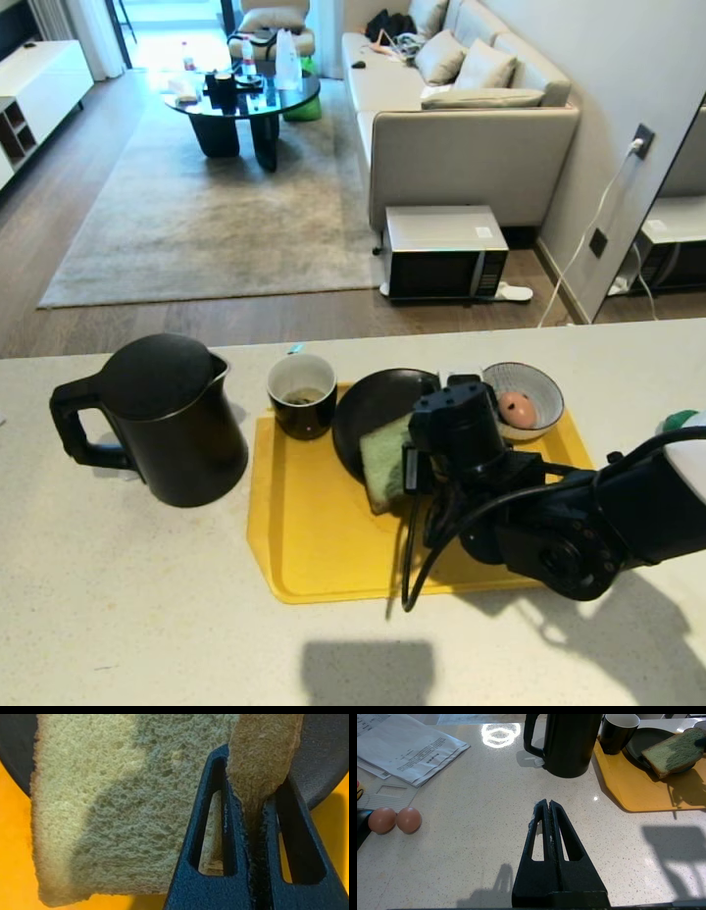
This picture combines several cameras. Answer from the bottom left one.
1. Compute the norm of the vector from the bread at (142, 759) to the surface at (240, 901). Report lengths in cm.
Estimated: 7.8cm.
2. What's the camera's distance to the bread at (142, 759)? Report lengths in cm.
Approximately 14.3cm.
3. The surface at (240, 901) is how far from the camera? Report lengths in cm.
It's 7.8cm away.
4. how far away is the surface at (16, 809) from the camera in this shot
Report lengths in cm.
21.2cm from the camera.
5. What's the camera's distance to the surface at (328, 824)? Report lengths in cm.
The depth is 20.2cm.
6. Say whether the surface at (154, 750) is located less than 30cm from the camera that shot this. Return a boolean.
true
